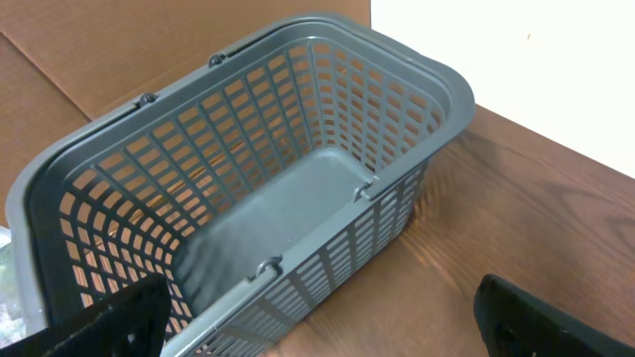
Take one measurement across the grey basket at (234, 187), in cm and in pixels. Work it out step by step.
Physical size ≈ 42.0 cm
Edges: (27, 319), (463, 79)
Size in pixels = sqrt((463 - 27)^2 + (319 - 79)^2) = 498 px
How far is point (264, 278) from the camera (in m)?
0.234
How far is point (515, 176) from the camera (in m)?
0.562
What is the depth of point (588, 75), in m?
0.485
